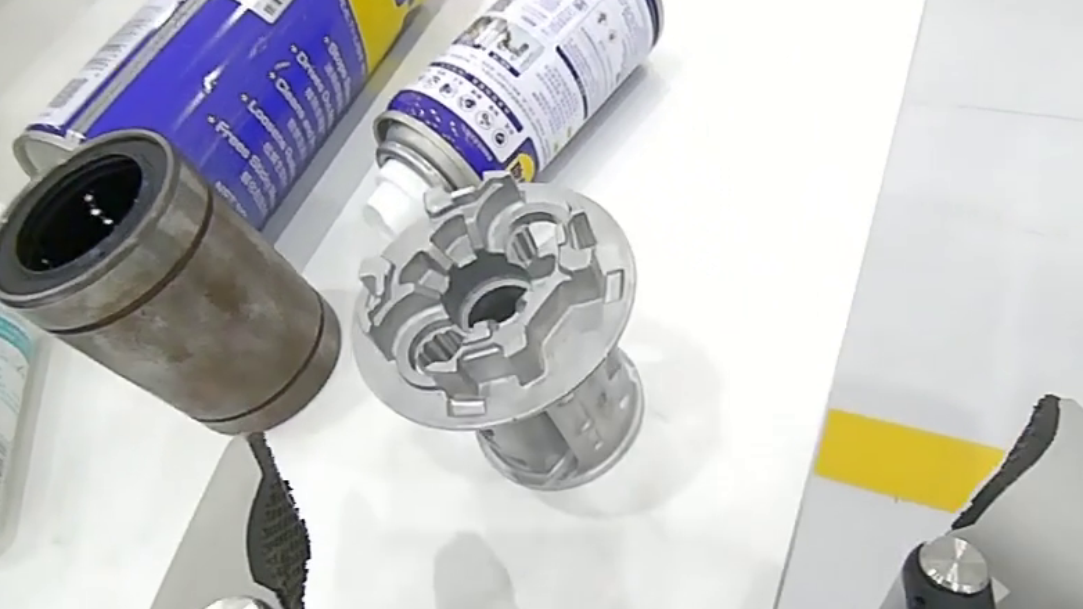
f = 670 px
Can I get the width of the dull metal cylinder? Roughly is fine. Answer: around 51 mm
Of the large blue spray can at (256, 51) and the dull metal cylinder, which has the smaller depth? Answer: the dull metal cylinder
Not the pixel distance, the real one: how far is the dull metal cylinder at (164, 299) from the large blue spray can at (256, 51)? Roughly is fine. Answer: around 98 mm
